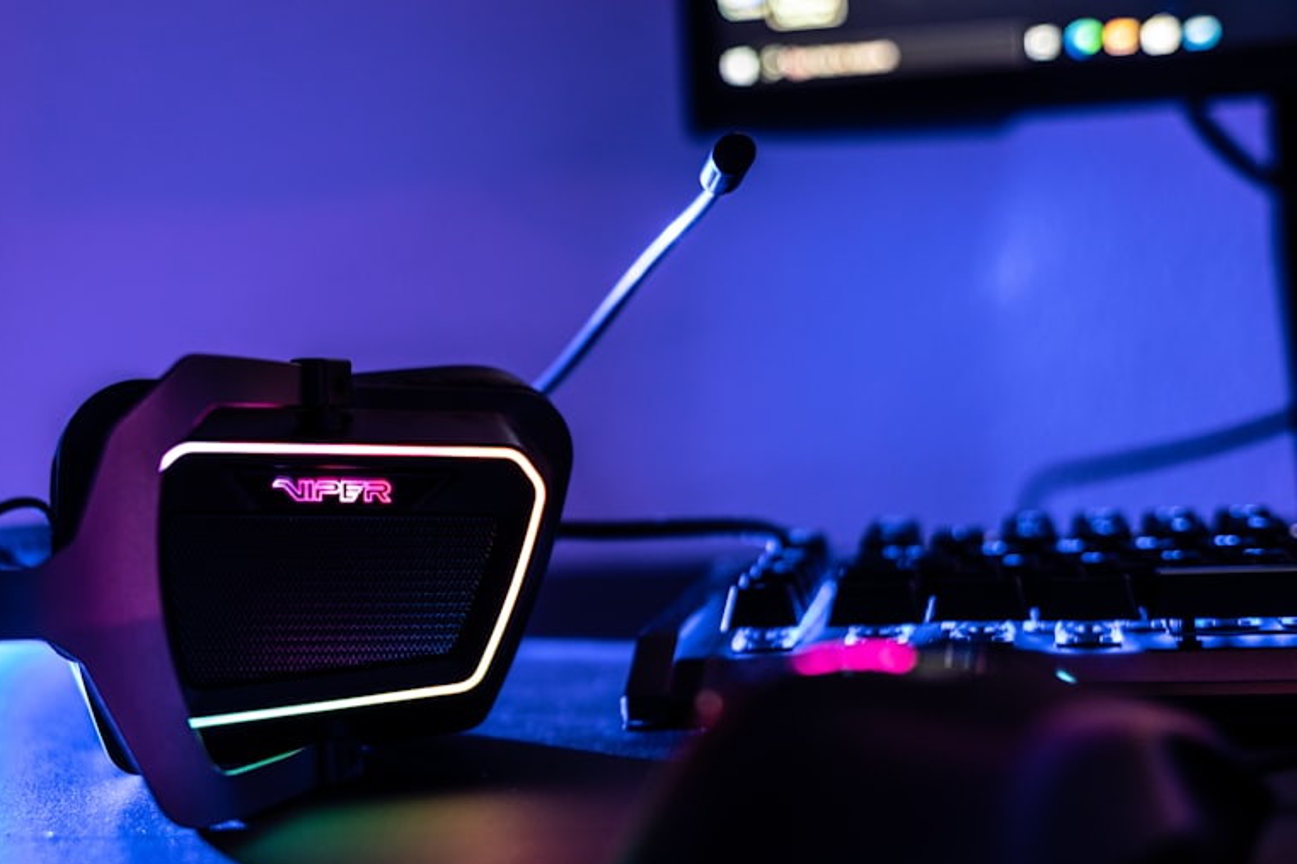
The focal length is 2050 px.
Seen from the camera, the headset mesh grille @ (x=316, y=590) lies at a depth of 42.1 cm.
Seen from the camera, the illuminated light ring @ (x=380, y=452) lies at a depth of 42.0 cm.
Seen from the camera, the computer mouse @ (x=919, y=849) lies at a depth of 29.2 cm.
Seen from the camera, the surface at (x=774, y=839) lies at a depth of 29.7 cm.
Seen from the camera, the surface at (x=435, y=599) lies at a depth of 43.5 cm.
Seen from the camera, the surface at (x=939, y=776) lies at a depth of 29.7 cm.
